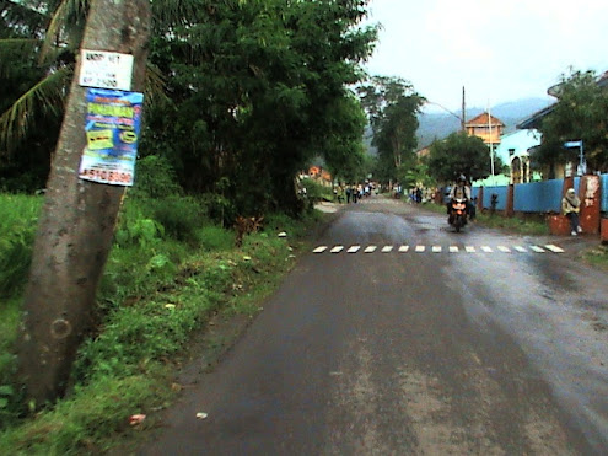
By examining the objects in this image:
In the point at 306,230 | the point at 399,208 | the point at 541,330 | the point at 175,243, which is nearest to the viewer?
the point at 541,330

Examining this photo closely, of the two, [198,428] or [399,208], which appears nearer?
[198,428]

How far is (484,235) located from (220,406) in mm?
16298

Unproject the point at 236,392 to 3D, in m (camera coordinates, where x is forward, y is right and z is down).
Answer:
(5.17, -0.52, 1.27)

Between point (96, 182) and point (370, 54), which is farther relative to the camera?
point (370, 54)

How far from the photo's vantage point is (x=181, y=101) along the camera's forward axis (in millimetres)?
15841

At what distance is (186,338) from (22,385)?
7.61 feet

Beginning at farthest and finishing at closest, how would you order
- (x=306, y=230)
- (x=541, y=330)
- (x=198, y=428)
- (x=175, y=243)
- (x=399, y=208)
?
(x=399, y=208) > (x=306, y=230) > (x=175, y=243) > (x=541, y=330) > (x=198, y=428)

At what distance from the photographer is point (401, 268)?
39.3 feet

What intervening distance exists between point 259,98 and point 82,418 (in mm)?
10885

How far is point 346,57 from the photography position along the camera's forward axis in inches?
648

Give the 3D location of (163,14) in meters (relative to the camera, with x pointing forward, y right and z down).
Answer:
(13.32, -2.76, -4.23)

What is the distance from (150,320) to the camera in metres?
6.51

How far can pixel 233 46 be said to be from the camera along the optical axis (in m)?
13.5

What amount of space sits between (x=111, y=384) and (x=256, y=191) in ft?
38.7

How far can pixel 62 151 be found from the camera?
177 inches

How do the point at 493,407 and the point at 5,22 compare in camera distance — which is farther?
the point at 5,22

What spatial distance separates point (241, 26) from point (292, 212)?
10955 mm

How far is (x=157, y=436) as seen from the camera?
4.31 meters

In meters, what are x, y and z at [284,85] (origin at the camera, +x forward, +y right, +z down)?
(13.81, -0.40, -2.95)

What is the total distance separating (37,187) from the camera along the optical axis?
15093 millimetres

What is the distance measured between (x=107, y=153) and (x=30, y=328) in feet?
4.13

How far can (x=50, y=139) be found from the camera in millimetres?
15803
